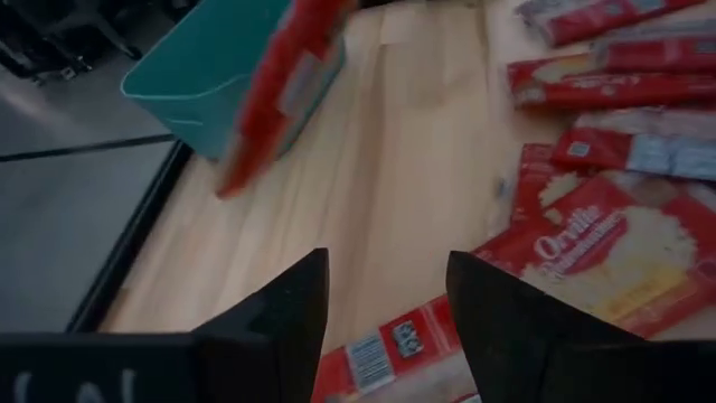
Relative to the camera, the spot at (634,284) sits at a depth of 22.8 cm.
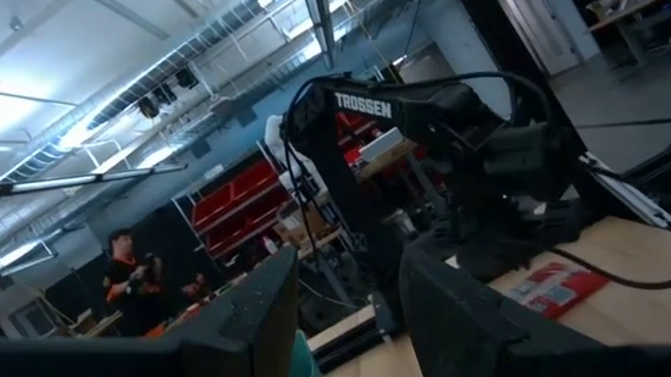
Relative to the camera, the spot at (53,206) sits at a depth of 468.8 cm.
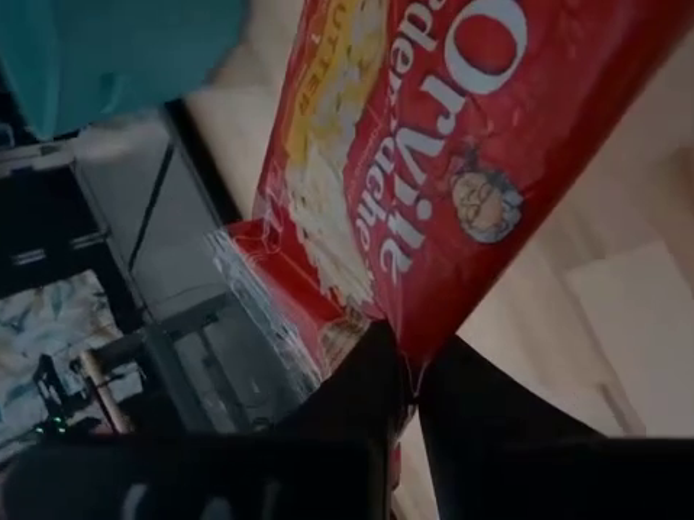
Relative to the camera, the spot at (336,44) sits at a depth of 10.3 cm.
